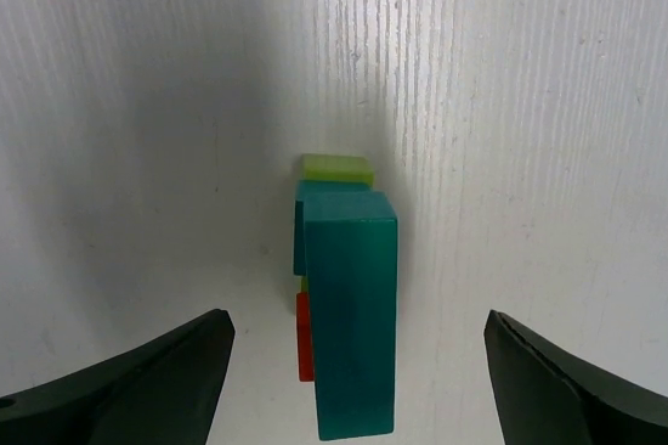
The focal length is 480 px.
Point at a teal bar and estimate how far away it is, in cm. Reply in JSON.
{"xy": [349, 226], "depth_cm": 12.5}
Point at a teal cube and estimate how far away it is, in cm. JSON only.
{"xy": [306, 189], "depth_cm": 15.9}
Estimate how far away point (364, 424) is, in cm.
15.4
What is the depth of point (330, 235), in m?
0.12
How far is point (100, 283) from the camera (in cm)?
19.6
